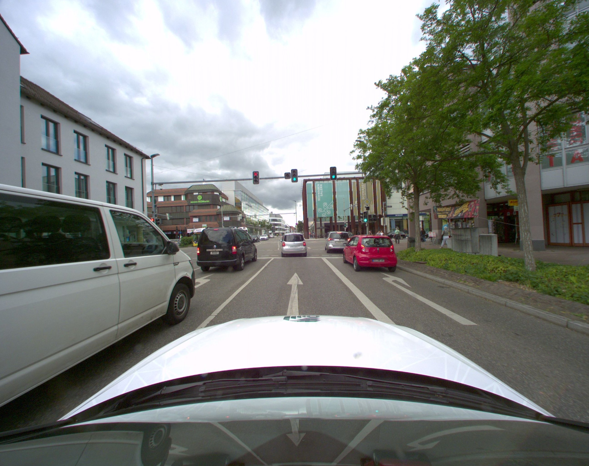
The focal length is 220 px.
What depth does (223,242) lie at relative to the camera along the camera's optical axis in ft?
35.6

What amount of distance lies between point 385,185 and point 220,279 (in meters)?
12.2

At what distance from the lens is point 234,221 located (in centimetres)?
5572

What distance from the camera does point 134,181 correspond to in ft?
73.8

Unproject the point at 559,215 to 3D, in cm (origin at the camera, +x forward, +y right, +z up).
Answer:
(1328, 1572, 95)

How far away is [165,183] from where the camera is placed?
17.8 metres

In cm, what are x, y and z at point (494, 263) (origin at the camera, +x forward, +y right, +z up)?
(672, 597, -94)

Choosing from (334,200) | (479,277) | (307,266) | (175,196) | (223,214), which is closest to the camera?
(479,277)

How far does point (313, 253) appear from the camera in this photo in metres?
16.4

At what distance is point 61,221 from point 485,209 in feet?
78.4

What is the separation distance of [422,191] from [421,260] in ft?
15.5

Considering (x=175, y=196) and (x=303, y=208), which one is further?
(x=175, y=196)

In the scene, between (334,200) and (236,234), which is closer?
(236,234)

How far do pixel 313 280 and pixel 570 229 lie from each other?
16.2 m

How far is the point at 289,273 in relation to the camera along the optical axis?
8.32 meters

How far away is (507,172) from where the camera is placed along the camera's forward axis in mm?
13405

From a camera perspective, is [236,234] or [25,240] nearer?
[25,240]

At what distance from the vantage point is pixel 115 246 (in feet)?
8.46

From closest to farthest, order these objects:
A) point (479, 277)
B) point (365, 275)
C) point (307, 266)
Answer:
point (479, 277), point (365, 275), point (307, 266)

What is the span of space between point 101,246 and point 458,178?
12.0m

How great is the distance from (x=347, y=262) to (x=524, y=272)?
6680 mm

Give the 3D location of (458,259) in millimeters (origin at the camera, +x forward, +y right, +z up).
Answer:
(7822, 5663, -961)

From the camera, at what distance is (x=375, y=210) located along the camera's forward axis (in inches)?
1873
